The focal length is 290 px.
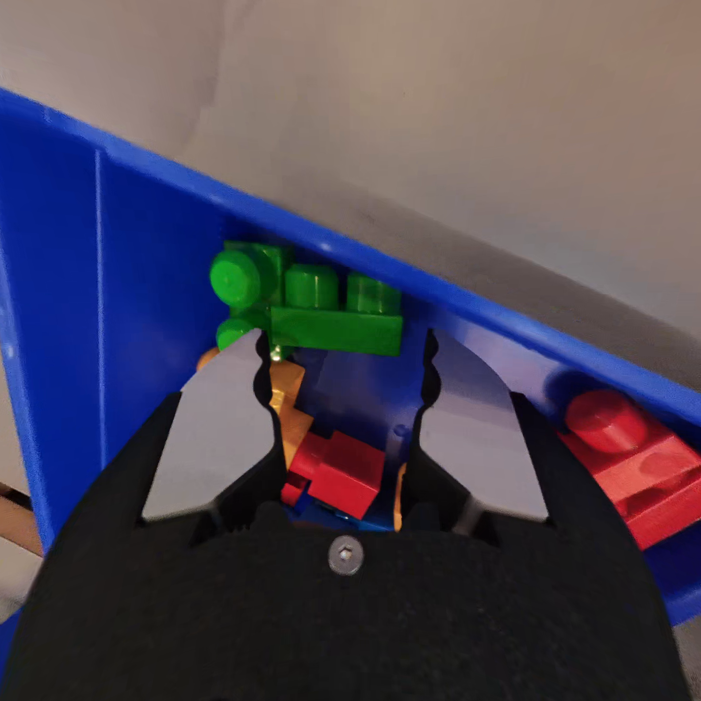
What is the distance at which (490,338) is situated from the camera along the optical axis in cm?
15.6

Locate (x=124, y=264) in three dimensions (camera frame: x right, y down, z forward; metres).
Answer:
(-0.083, -0.032, 0.108)

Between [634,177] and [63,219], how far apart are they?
0.671 feet

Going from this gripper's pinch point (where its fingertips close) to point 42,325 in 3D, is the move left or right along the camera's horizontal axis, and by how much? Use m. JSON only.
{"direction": "left", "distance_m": 0.097}

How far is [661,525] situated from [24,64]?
397 millimetres

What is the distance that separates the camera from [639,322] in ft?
0.46

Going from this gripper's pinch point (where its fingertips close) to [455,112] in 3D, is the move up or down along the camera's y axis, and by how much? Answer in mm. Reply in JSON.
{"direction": "up", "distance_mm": 91}

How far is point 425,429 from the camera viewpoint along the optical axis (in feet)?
0.25

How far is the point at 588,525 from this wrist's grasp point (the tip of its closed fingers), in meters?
0.11

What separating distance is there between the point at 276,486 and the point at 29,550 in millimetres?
470

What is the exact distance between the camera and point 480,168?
0.428 ft

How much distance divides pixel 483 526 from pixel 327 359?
13.3 cm

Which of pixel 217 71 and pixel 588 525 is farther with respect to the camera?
pixel 217 71

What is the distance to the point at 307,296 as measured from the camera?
0.14m

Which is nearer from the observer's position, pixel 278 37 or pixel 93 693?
pixel 93 693

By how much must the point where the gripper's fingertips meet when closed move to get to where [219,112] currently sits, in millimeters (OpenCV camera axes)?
(-64, -107, 2)

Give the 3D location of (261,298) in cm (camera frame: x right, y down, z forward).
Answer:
(-4.3, -2.6, 14.4)

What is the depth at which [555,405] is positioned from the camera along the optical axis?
162 mm

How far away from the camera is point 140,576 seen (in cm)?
5.0

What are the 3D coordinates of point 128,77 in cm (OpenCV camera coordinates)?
(-11.1, -13.7, 14.7)

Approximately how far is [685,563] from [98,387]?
10.86 inches

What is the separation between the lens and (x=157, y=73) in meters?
0.14

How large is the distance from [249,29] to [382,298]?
13.2 cm

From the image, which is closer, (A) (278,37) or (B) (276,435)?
(B) (276,435)

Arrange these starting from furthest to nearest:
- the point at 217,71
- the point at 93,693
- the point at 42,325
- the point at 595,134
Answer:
the point at 217,71 > the point at 595,134 > the point at 42,325 > the point at 93,693

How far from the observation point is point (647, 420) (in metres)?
0.13

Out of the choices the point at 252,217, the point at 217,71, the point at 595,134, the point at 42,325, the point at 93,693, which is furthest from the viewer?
the point at 217,71
